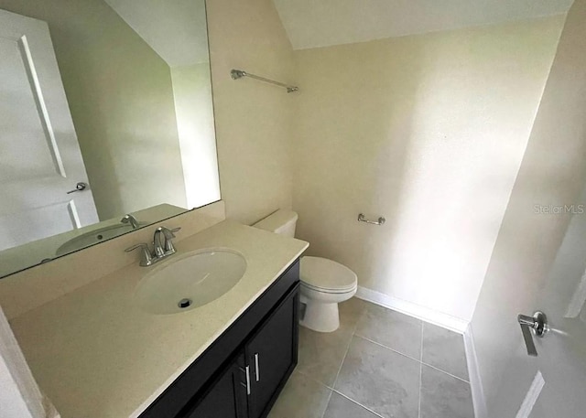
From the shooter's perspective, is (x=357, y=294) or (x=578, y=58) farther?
(x=357, y=294)

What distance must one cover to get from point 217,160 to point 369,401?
1593mm

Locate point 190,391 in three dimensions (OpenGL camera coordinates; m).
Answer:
(-0.29, -0.52, -0.69)

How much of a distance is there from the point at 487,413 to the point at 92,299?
179cm

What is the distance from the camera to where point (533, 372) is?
0.77m

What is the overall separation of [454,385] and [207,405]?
1.48 meters

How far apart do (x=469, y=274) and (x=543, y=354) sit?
1213 millimetres

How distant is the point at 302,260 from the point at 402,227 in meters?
0.80

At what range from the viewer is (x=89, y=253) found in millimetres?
896

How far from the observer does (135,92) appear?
1.03m

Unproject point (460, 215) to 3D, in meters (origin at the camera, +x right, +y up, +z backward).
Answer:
(1.11, -0.04, -1.61)

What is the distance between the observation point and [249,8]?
138 centimetres

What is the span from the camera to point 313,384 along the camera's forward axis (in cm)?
144

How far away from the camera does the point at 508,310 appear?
1160 mm

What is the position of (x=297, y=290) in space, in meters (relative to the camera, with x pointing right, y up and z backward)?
(0.02, -0.42, -1.25)

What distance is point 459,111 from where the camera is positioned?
4.76ft

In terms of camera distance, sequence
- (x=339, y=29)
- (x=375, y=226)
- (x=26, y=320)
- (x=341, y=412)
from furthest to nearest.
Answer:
1. (x=375, y=226)
2. (x=339, y=29)
3. (x=341, y=412)
4. (x=26, y=320)

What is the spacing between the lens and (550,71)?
1201 mm

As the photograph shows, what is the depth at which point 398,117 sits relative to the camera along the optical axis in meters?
1.62

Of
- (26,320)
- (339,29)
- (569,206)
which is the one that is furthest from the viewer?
(339,29)

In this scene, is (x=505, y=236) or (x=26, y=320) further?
(x=505, y=236)

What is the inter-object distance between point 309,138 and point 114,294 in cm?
163

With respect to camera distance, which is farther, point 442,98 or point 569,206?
point 442,98
